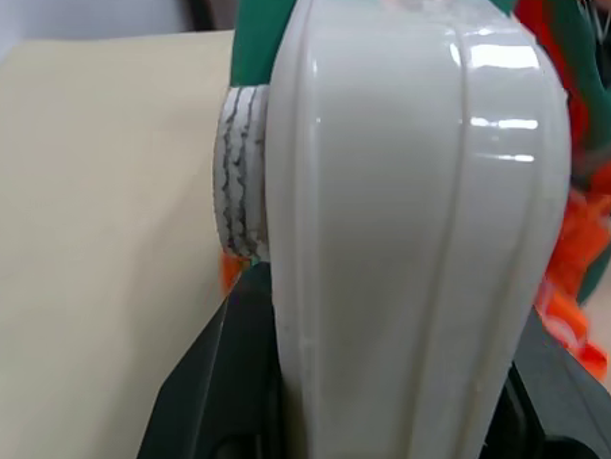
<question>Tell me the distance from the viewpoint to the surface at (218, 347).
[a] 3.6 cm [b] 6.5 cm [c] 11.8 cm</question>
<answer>[b]</answer>
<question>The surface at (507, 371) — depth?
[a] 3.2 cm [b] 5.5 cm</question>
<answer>[b]</answer>
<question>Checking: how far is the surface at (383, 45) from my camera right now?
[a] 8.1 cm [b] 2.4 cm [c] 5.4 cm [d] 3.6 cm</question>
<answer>[c]</answer>
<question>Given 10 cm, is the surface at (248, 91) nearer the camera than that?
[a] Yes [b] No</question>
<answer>[a]</answer>
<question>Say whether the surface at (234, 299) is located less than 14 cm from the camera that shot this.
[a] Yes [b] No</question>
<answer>[a]</answer>
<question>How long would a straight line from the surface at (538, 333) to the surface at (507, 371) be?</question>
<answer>1.3 cm</answer>
